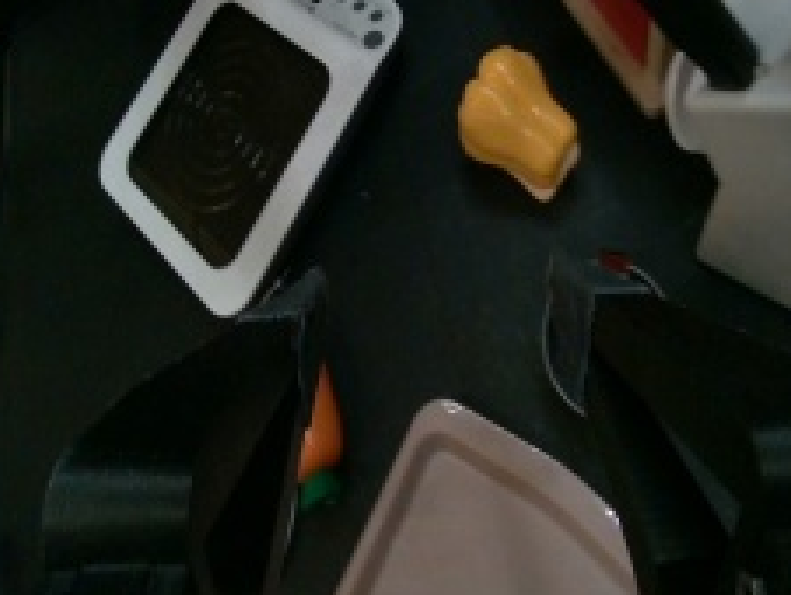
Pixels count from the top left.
Which side of the image would the pink tray @ (488,530) move toward on its way to the white scale @ (253,110), the left or the right?
left
Where the yellow-orange pepper is the reference, is the white scale @ (253,110) right or left of it in the photo?
left
Assuming the pink tray @ (488,530) stays put, should the yellow-orange pepper be carried down or up in the picture to reach it?
down
